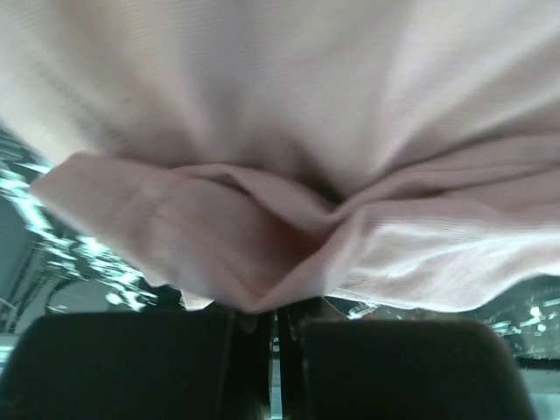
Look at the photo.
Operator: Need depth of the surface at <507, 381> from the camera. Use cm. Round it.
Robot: About 3cm
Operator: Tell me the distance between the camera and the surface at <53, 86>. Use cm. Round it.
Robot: About 9cm
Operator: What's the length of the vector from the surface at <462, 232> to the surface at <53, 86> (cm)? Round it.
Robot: About 13cm
